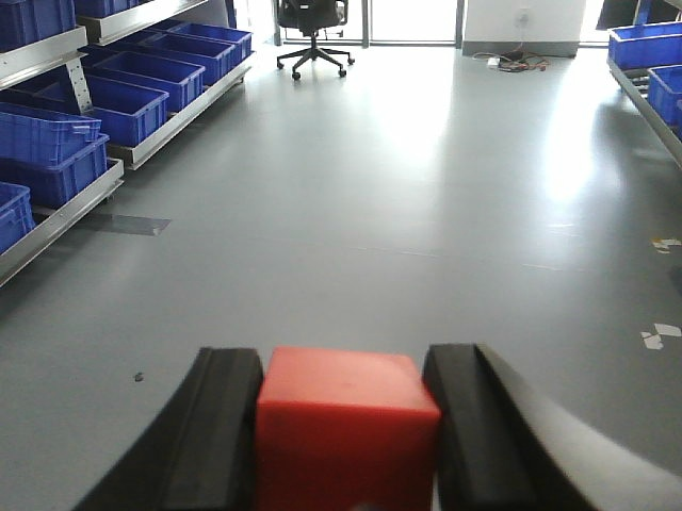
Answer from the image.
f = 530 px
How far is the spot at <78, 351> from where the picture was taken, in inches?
62.3 inches.
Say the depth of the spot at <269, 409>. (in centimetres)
Maybe 9.4 centimetres.
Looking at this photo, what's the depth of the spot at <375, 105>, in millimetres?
It's 3393 millimetres away.
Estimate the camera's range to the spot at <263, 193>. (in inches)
94.9 inches, roughly.
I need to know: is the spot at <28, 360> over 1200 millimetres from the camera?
yes
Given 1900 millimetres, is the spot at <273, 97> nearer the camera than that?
no
